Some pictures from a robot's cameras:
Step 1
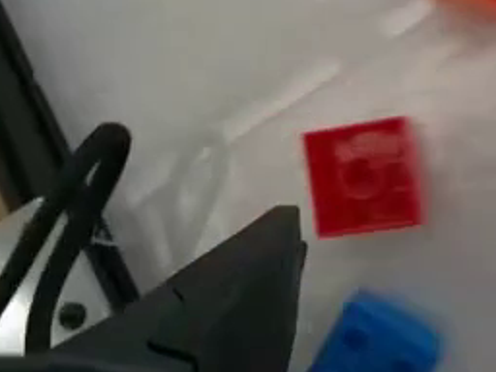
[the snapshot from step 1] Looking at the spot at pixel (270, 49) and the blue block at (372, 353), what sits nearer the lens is the blue block at (372, 353).
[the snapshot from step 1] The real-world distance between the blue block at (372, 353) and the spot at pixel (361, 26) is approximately 4.1 inches.
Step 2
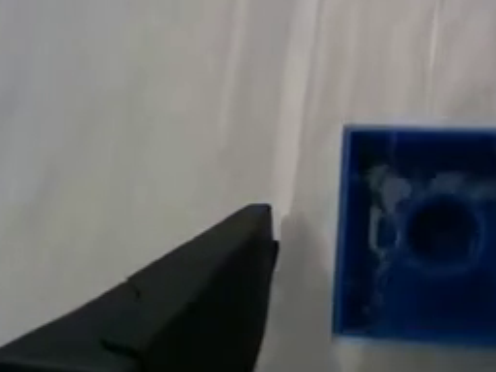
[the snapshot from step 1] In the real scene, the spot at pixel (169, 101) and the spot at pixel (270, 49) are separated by 1.6 inches, point to point.
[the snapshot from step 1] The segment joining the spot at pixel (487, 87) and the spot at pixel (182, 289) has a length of 5.7 inches.
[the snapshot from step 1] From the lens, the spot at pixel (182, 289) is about 3.1 inches away.
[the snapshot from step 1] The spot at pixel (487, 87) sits 7.4 inches from the camera.
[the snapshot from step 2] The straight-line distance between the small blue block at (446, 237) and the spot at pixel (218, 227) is 1.4 inches.
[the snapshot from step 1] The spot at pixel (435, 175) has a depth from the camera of 7.7 inches.
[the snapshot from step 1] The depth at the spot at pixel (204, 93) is 8.8 inches.
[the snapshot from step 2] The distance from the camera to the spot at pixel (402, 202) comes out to 3.8 inches.
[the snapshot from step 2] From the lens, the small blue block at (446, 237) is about 3.7 inches away.
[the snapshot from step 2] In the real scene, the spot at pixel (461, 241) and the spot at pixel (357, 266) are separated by 0.6 inches, point to point.
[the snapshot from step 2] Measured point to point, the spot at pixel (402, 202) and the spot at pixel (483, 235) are 0.5 inches apart.
